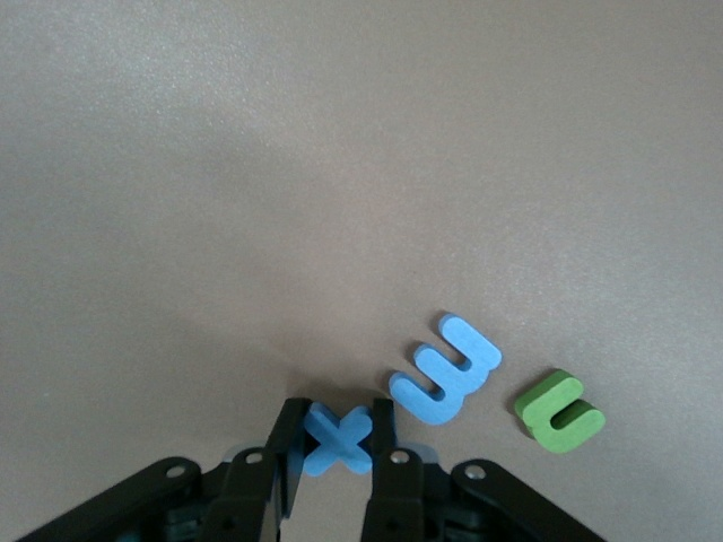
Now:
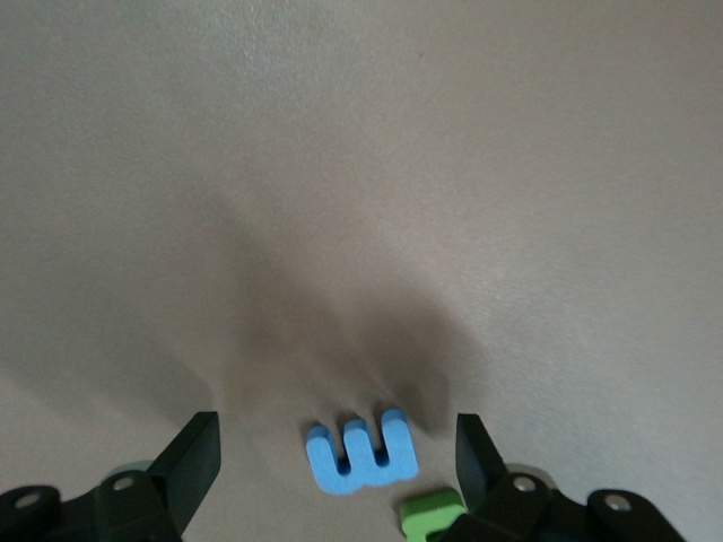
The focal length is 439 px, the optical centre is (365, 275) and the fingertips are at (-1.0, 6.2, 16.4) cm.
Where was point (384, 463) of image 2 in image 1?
[468, 366]
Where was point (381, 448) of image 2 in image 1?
[458, 356]
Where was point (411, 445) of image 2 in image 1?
[479, 334]
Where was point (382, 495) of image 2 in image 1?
[488, 397]
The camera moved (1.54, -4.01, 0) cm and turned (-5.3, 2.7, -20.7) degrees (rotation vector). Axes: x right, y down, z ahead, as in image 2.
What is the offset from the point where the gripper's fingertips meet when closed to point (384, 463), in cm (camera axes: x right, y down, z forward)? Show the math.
In image 1: (468, 366)
Lens distortion: small
Corrected for the turn = (468, 366) rotated by (5.3, -2.7, 20.7) degrees = (415, 351)
Disparity in y = 351 - 463 = -112 px
Pixels from centre = 351 - 275 = 76 px
Depth = (focal length * move down - pixels from centre * move ahead) / disparity = (439 * (-4.01) - 76 * 0) / (-112) = (-1760.39 - 0) / (-112) = -1760.39 / (-112) = 15.7 cm
Right of the camera = (x - centre x) * depth / focal length = (384 - 365) * 15.7 / 439 = 0.7 cm
Down from the camera = (y - centre y) * depth / focal length = (463 - 275) * 15.7 / 439 = 6.7 cm
Offset = (right, down, depth) - fingertips = (0.7, 6.7, 15.7) - (-1.0, 6.2, 16.4) = (1.7, 0.5, -0.7) cm
Between the fingers? yes
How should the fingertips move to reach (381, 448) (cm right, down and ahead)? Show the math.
In image 1: (458, 356)
Lens distortion: small
Corrected for the turn = (458, 356) rotated by (5.3, -2.7, 20.7) degrees = (409, 338)
Disparity in y = 338 - 448 = -110 px
Pixels from centre = 338 - 275 = 63 px
Depth = (focal length * move down - pixels from centre * move ahead) / disparity = (439 * (-4.01) - 63 * 0) / (-110) = (-1760.39 - 0) / (-110) = -1760.39 / (-110) = 16.0 cm
Right of the camera = (x - centre x) * depth / focal length = (381 - 365) * 16.0 / 439 = 0.6 cm
Down from the camera = (y - centre y) * depth / focal length = (448 - 275) * 16.0 / 439 = 6.3 cm
Offset = (right, down, depth) - fingertips = (0.6, 6.3, 16.0) - (-1.0, 6.2, 16.4) = (1.6, 0.1, -0.4) cm
Between the fingers? yes
